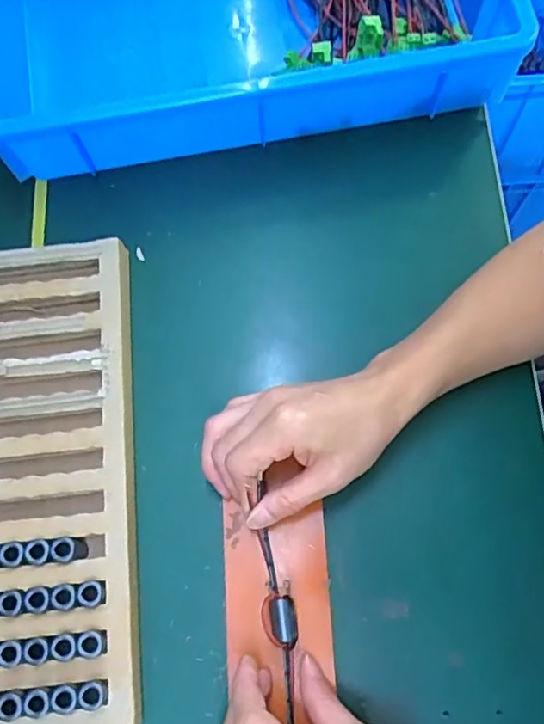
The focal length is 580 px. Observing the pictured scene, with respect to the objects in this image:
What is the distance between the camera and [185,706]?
36.8cm

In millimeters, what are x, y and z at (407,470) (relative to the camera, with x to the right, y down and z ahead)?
(100, 84, 419)

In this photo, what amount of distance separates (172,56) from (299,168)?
153mm

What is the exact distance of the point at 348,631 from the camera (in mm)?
379

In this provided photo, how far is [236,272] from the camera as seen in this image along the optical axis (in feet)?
1.623

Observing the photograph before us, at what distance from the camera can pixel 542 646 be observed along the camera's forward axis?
1.232 feet

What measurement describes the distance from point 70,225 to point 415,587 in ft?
1.309

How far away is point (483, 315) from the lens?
1.306 feet

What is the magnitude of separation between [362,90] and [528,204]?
74.5 centimetres

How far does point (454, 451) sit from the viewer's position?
16.77 inches

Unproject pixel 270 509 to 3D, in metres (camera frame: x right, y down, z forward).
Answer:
(-0.001, 0.101, 0.376)

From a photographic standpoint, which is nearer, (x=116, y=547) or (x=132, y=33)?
(x=116, y=547)

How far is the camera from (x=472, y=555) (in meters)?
0.404

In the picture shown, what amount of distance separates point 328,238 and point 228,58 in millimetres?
197

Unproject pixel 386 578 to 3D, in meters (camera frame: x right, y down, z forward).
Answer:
(0.082, 0.156, 0.394)

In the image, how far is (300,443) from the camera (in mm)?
361

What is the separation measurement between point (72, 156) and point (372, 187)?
0.245 meters

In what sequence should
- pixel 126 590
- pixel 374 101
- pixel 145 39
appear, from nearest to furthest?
pixel 126 590, pixel 374 101, pixel 145 39

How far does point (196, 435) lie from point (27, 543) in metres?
0.140

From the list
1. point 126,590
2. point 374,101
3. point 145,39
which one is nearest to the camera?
point 126,590

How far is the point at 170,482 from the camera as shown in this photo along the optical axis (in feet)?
1.411
